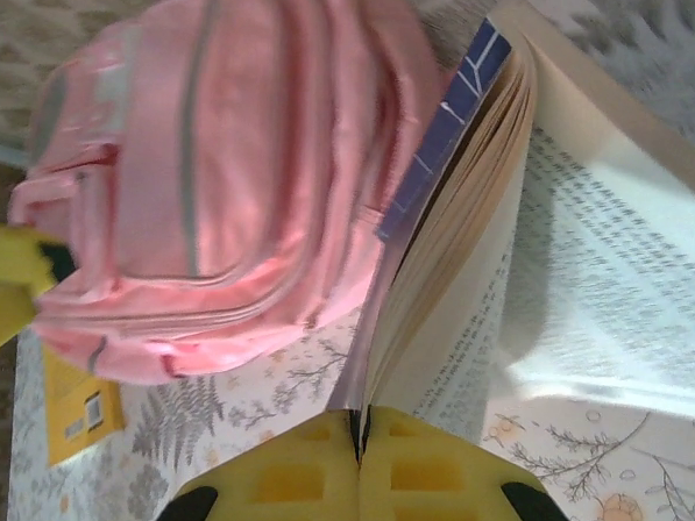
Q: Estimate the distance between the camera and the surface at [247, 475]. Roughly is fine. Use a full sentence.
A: The surface at [247, 475] appears at a camera distance of 7 cm.
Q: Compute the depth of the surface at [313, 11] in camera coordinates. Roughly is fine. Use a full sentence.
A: From the lens, the surface at [313, 11] is about 30 cm away.
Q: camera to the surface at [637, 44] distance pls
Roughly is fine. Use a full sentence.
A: The surface at [637, 44] appears at a camera distance of 25 cm.
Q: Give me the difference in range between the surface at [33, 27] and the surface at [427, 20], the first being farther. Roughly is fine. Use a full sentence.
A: In this image, the surface at [33, 27] is behind the surface at [427, 20] by roughly 29 cm.
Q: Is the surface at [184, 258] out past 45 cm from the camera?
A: Nope
